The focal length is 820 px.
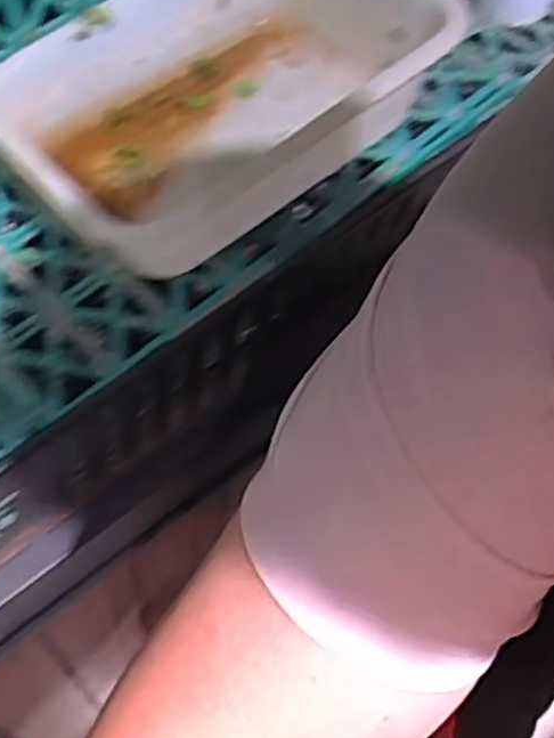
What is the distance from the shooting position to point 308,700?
0.744 ft

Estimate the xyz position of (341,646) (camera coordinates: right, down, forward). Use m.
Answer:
(0.018, 0.077, 0.226)

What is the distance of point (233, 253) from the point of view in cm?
46.5

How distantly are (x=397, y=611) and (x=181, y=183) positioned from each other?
33.4 centimetres

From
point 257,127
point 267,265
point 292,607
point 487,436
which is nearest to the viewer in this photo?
point 487,436

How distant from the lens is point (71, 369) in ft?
1.435

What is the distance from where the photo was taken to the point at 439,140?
0.500m

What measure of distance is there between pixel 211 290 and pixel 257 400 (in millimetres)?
118

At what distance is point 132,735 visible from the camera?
9.30 inches

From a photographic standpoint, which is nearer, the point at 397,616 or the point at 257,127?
the point at 397,616

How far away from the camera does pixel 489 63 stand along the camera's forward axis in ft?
1.759

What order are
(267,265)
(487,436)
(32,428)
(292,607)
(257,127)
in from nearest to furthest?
1. (487,436)
2. (292,607)
3. (32,428)
4. (267,265)
5. (257,127)

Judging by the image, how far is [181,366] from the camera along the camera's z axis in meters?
0.451

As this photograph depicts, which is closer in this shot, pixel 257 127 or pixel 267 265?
pixel 267 265

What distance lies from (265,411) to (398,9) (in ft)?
0.832

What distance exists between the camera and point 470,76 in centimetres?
52.2

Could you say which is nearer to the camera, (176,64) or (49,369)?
(49,369)

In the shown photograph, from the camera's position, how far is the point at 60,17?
0.484 m

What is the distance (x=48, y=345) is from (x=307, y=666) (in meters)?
0.274

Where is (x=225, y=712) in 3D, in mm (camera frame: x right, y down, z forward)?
(-15, 100, 231)

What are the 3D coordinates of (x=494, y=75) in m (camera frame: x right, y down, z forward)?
(0.126, -0.172, 0.522)

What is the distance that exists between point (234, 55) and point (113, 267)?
176mm

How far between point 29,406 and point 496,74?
1.109 ft
